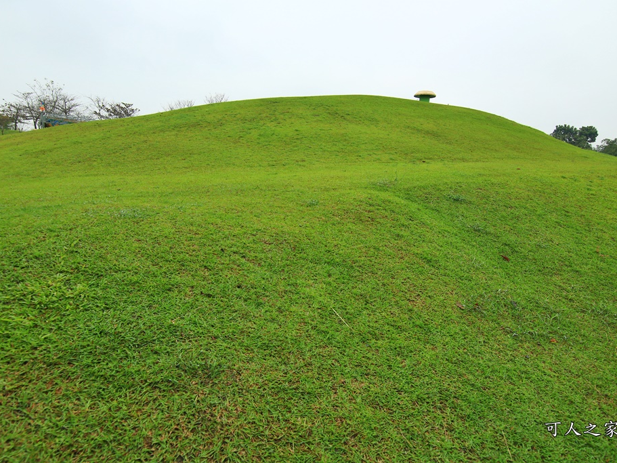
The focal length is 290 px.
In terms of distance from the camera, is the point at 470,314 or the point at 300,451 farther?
the point at 470,314

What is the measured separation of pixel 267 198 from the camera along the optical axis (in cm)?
542

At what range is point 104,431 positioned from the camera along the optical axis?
1.58 metres

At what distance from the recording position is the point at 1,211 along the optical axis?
4066 mm

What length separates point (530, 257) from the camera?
435 centimetres

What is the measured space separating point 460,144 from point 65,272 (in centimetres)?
1572

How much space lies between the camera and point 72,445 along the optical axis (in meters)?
1.50

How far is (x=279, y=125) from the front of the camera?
586 inches

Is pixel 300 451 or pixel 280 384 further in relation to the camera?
pixel 280 384

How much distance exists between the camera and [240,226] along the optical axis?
393 centimetres

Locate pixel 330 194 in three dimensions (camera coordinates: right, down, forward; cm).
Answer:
(40, -71, 562)

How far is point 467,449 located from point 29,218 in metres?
4.96

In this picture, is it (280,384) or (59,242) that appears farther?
(59,242)

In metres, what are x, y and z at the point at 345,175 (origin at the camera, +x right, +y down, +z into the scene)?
(0.96, -1.50, 7.87)

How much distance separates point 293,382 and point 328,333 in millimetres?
551

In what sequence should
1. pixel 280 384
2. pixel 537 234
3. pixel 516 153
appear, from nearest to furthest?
pixel 280 384 < pixel 537 234 < pixel 516 153

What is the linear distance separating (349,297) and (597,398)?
2050mm

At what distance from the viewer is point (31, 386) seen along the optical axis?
5.48ft

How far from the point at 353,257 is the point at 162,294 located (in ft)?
7.01

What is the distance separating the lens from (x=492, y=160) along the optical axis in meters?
12.1

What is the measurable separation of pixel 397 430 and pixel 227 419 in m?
1.08

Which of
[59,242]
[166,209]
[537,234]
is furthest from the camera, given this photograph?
[537,234]

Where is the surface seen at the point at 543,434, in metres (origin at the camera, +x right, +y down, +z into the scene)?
(1.60, 1.38, 2.07)
